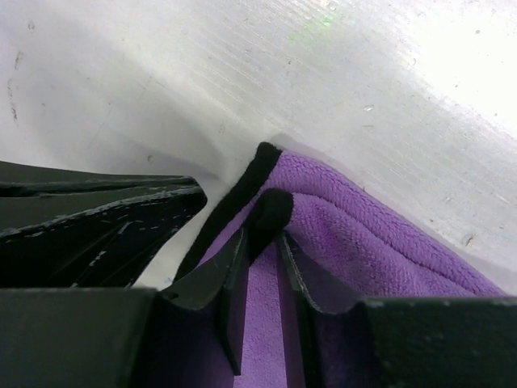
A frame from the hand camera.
Does reaching the purple towel @ 358,238 mean moving the hand left or right?
Answer:
right
Distance from the end of the fingers to the black edging @ 255,175, please. Measure in millimetres. Digits only.
Answer:
29
Range to the purple towel @ 358,238? Measure in millimetres. Digits only.
Answer:
141
